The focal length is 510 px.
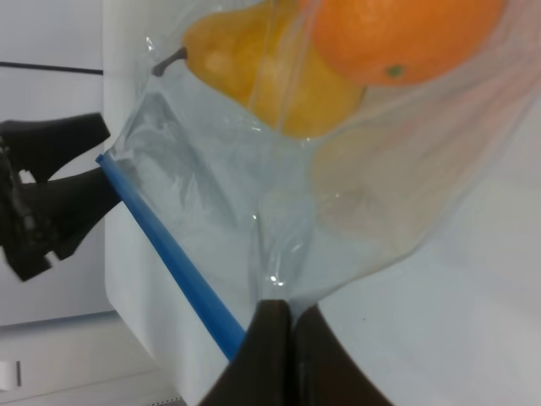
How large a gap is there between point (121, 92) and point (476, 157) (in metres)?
0.55

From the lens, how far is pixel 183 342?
19.74 inches

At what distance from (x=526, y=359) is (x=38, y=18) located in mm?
708

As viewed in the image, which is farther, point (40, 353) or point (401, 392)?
point (40, 353)

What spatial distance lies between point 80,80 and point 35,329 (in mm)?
432

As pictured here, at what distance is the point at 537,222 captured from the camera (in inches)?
7.34

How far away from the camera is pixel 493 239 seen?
0.20 m

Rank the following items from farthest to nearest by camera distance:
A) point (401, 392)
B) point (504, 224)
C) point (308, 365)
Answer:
point (401, 392) → point (504, 224) → point (308, 365)

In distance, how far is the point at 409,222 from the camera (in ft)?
0.78

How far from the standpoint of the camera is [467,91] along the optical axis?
0.21 metres

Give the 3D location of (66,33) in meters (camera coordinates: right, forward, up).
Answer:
(-0.279, 0.710, 0.239)

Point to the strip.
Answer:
(170, 249)

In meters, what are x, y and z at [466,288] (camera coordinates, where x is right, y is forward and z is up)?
(0.082, 0.214, -0.034)

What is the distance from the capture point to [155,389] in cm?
109.5

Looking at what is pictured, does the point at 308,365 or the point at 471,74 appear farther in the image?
the point at 471,74

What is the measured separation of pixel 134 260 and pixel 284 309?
1.789 ft

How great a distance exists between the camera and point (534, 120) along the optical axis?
0.611ft

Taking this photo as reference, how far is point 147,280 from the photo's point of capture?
58.8 cm
